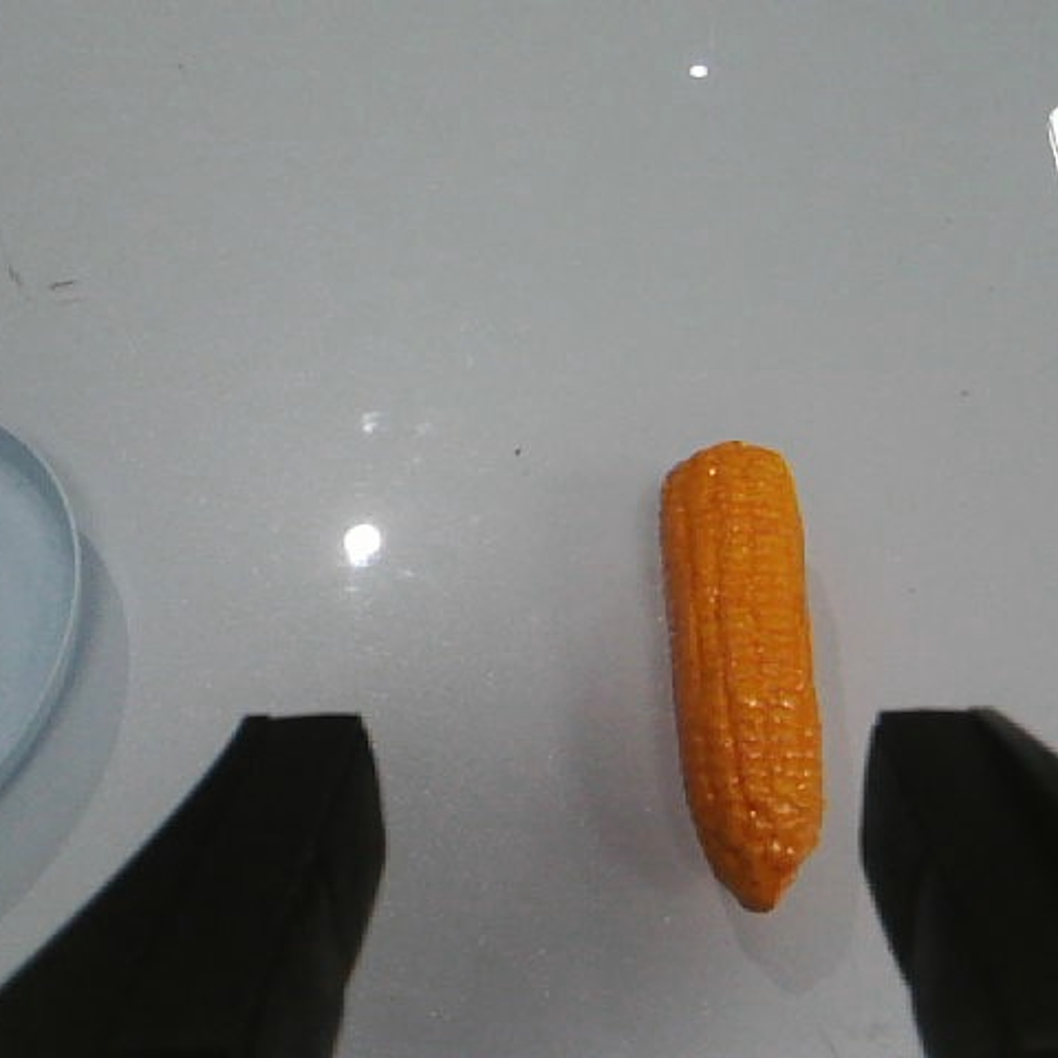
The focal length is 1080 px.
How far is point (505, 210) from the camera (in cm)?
45.0
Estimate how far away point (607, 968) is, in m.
0.296
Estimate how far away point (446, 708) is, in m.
0.336
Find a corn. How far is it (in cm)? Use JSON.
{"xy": [730, 519], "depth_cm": 31.8}
